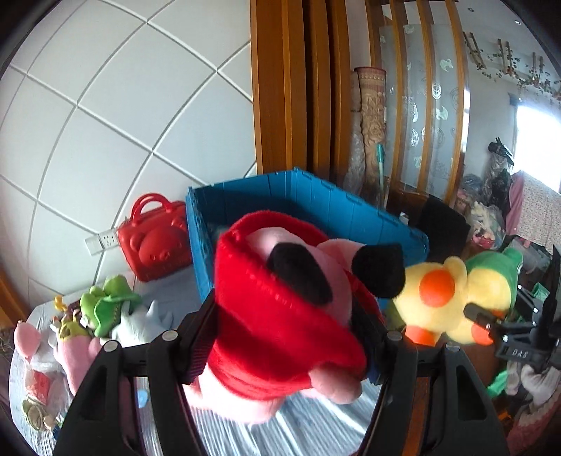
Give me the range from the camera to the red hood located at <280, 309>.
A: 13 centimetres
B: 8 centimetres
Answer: B
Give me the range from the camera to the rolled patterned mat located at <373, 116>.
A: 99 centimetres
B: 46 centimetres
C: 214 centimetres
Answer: A
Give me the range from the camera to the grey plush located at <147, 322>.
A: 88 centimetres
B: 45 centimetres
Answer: B
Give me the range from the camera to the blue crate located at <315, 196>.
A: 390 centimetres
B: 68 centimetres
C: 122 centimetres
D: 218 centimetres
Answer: B
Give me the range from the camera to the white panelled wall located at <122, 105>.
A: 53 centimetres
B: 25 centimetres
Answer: A
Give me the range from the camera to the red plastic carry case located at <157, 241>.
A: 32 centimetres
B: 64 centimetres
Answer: B
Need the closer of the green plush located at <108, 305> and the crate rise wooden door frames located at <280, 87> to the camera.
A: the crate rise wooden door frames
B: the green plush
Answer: B
